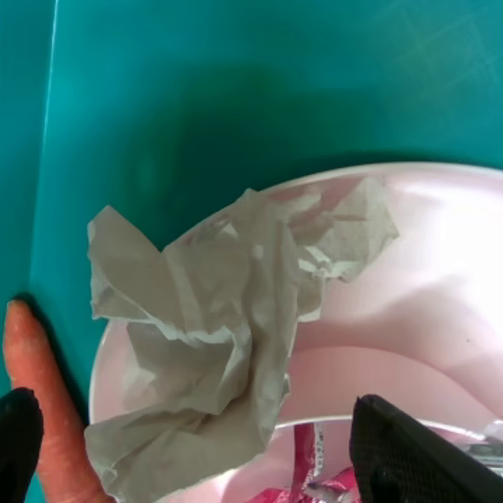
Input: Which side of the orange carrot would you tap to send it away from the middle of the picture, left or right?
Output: Right
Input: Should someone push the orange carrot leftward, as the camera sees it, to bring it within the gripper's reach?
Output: No
